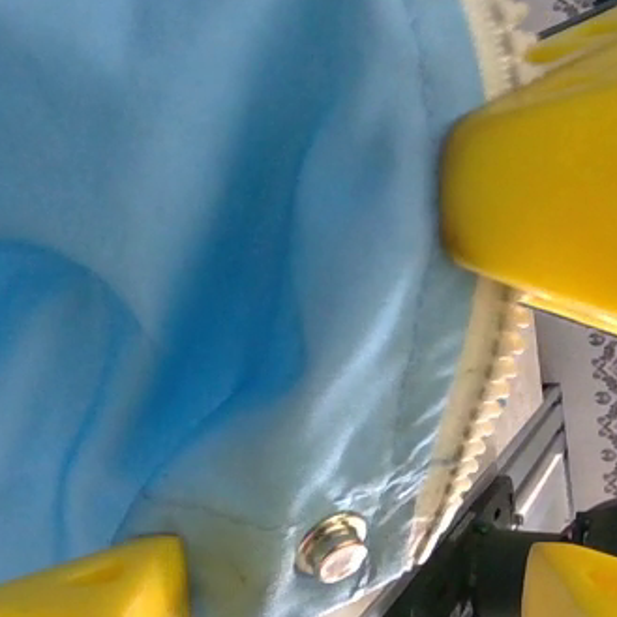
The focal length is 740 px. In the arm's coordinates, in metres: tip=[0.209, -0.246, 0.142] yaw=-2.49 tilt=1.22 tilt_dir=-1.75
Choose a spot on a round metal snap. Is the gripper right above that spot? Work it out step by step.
Round metal snap: at (329, 548)
Going straight down, the gripper lands at: (336, 575)
Error right in the picture ≈ -0.005 m
Error up in the picture ≈ 0.004 m
Picture right, in the arm's axes = (cos(yaw), sin(yaw)) = (cos(-2.49), sin(-2.49)) = (-0.795, -0.606)
Picture up, in the arm's axes = (-sin(yaw), cos(yaw)) = (0.606, -0.795)
Move = error right · picture right + error up · picture up = -0.005 · (-0.795, -0.606) + 0.004 · (0.606, -0.795) = (0.006, 0.000) m
New position = tip + move = (0.209, -0.246) + (0.006, 0.000) = (0.215, -0.246) m
Length of the move = √(0.006² + 0.000²) = 0.006 m
Lined up (within 0.02 m)? 0.006 < 0.02, so yes
